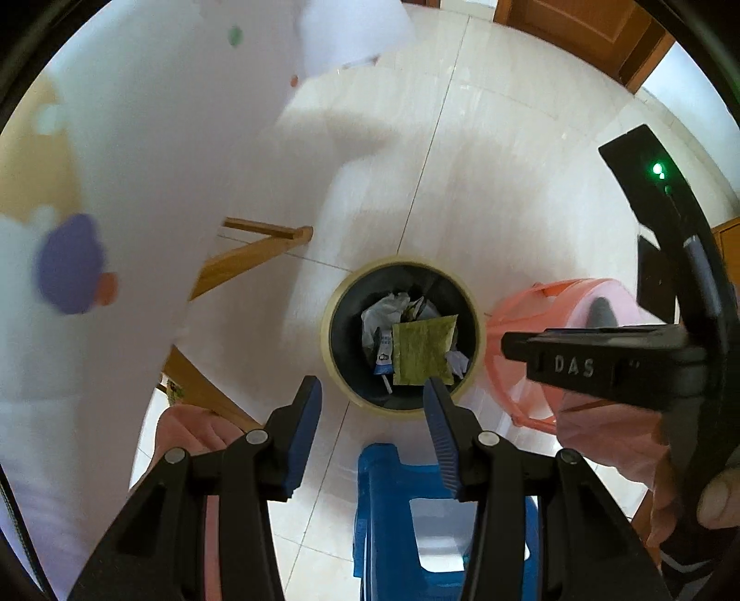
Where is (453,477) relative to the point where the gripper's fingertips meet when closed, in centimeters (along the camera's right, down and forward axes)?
(2.6, 1.5, -5.7)

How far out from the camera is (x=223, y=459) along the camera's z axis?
0.065 m

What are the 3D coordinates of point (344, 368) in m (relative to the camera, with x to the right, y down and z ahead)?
(-0.039, 0.087, 0.444)

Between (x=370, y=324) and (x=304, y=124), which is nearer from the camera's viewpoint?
(x=370, y=324)

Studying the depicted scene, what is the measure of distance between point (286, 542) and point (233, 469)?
84.7 centimetres

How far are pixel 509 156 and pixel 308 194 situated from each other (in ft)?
1.892

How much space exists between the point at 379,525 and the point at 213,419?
307 mm

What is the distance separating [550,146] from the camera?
0.644m

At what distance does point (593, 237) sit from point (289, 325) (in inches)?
34.22

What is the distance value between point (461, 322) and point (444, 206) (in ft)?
1.149

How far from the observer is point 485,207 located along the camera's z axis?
0.642 metres

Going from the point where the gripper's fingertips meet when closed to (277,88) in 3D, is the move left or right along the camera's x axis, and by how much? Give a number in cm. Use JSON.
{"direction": "left", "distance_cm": 6.4}

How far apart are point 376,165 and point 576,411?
2.263 ft

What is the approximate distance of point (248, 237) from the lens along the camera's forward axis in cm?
70.0

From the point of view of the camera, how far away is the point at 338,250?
2.174 feet

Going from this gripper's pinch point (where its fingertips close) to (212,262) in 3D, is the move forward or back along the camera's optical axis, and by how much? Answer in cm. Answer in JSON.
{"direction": "forward", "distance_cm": 21.4}

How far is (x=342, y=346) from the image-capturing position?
48.5cm

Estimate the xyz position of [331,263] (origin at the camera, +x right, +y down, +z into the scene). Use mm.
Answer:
(-87, -117, 661)

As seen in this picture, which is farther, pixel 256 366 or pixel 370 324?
pixel 256 366

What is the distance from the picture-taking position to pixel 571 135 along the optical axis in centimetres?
64.2

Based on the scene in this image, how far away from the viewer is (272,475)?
0.068 metres

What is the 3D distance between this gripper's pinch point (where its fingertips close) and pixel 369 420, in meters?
0.534

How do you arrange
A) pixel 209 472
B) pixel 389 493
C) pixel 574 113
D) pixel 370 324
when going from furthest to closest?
pixel 574 113 → pixel 370 324 → pixel 389 493 → pixel 209 472

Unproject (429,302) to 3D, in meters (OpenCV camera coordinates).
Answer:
(0.117, -0.021, 0.539)

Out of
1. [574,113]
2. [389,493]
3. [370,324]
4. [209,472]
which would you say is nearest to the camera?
[209,472]

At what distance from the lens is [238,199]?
2.306ft
